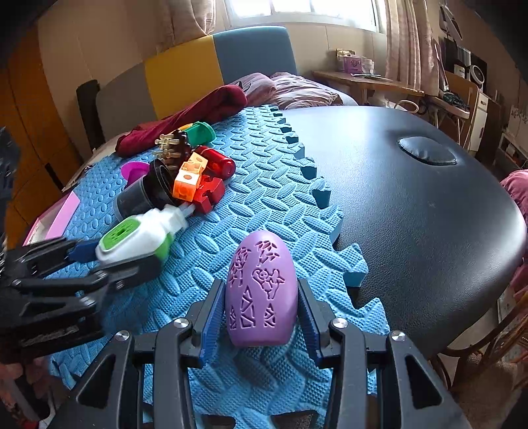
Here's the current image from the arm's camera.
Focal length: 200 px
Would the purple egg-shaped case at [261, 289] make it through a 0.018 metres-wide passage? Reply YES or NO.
NO
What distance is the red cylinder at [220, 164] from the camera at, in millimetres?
210 millimetres
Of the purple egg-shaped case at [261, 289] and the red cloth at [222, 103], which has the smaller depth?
the purple egg-shaped case
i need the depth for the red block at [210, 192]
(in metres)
0.187 metres
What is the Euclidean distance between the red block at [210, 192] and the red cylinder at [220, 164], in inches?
1.7 inches
